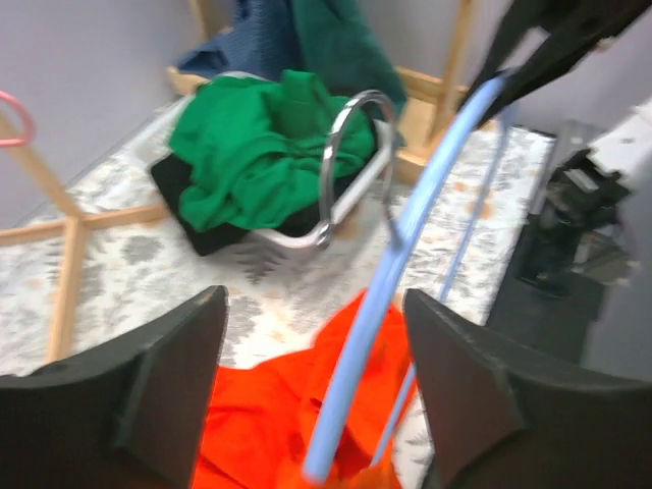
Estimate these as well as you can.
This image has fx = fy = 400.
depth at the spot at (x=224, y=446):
428 mm
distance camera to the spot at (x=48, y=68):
627 mm
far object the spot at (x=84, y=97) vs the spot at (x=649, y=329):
the spot at (x=84, y=97)
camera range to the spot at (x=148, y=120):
824 mm
